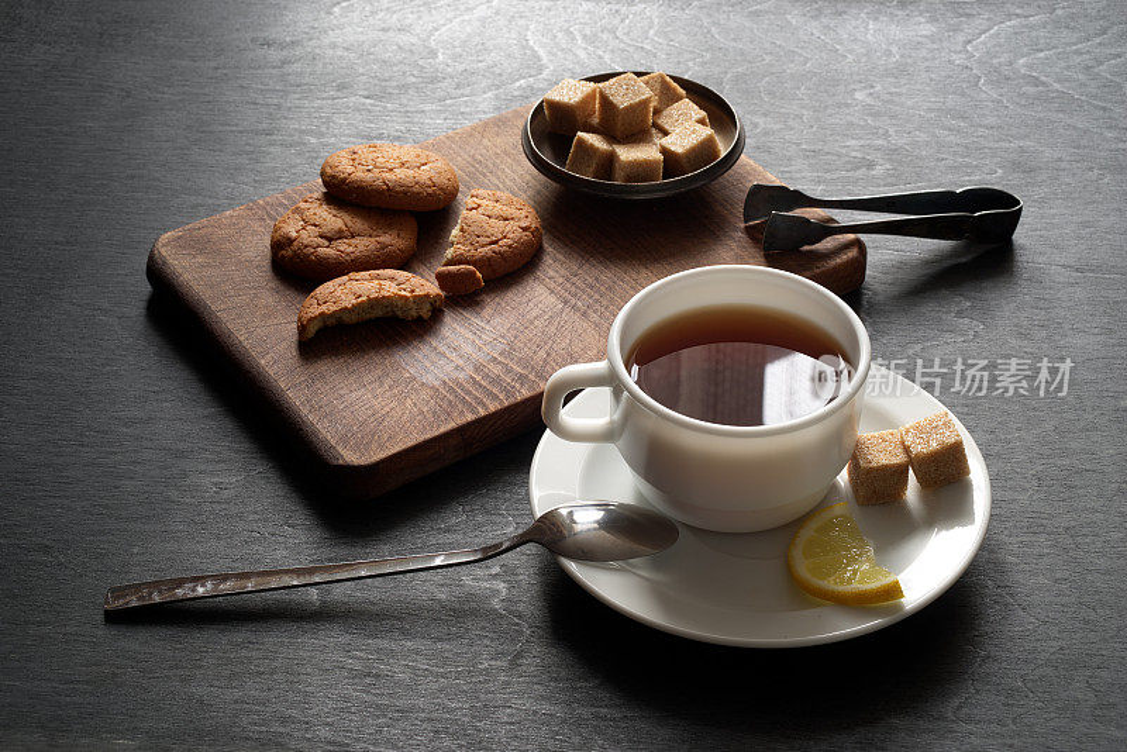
The estimated distance from the oatmeal cookie at pixel (366, 300) to the white teacup at pixel (712, 449) is 18.6 cm.
Looking through the camera, point (1126, 352) is about 61.9 cm away.
The segment joining the white saucer at pixel (758, 561) and the metal sugar tongs at pixel (924, 223) has a length of 21.5 cm.
From the viewpoint of this photo, the pile of sugar cubes at pixel (631, 128) is 70.5 cm away.
From the viewpoint of this photo, the metal sugar tongs is 66.7 cm away.
Comparing how far point (30, 456) and the white teacup are from the camera, the nearer is the white teacup.
